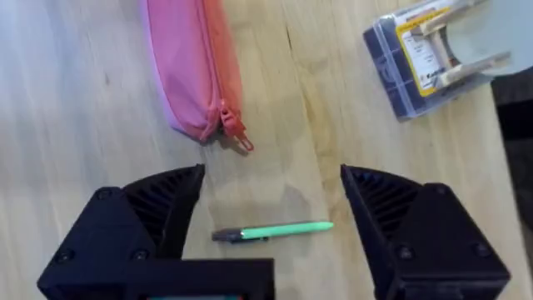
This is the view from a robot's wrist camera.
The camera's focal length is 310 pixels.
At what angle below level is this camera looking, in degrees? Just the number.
74
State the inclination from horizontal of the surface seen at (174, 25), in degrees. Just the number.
61
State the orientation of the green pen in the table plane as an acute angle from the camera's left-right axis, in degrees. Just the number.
2
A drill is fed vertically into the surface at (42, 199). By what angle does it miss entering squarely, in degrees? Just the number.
0
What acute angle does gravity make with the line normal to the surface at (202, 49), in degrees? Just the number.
10
